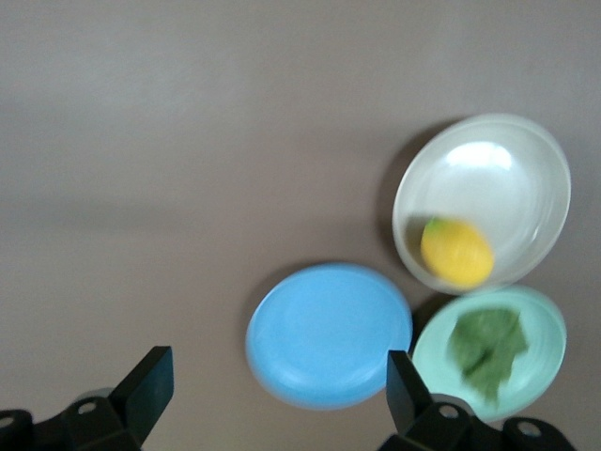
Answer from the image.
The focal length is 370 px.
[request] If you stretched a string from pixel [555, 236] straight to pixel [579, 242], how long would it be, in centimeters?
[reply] 5.6 centimeters.
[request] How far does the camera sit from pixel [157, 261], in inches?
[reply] 16.7 inches.
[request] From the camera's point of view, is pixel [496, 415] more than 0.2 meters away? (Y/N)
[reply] Y.
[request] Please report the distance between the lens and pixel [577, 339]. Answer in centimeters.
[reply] 48.7 centimeters.
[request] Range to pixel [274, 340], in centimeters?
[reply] 45.5 centimeters.
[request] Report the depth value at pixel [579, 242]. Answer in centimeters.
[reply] 44.4 centimeters.
